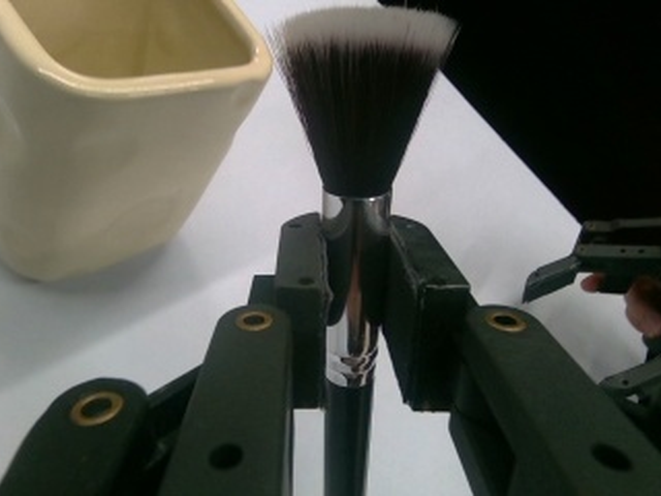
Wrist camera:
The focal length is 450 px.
Question: Depth reading at the point at <484, 288>, in cm? Digits only.
Answer: 34.8

Question: What is the true 3D distance from the point at <356, 203> to the point at <436, 129>, in cm? Digits only.
Answer: 38.8

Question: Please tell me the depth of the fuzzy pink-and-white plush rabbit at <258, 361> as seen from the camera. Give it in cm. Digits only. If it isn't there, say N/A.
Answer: N/A

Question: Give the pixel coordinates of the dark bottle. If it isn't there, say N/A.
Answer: N/A

Question: Give the pixel coordinates of a cream cup. If it isn't there, say N/A.
Answer: <85, 156>

